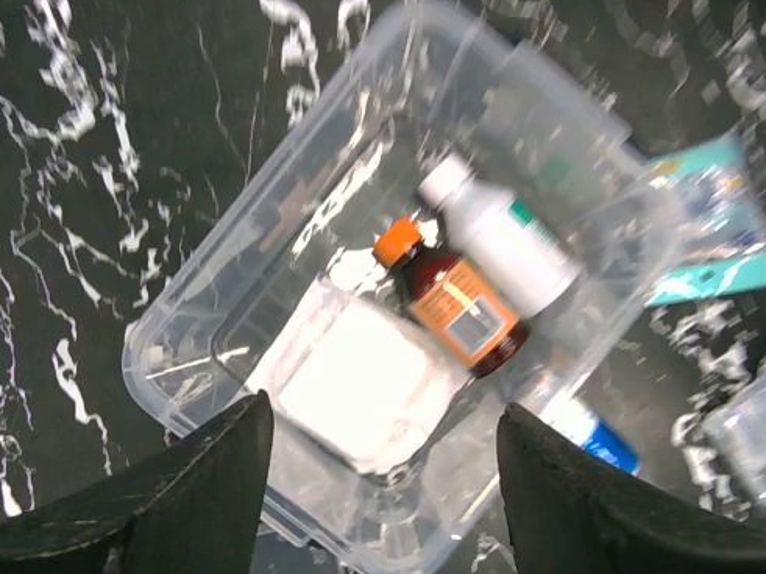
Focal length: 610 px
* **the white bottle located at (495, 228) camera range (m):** 0.34
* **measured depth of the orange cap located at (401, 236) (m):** 0.34
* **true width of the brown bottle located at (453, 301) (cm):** 4
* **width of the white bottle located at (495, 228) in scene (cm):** 4
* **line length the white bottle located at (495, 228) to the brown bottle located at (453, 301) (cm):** 5
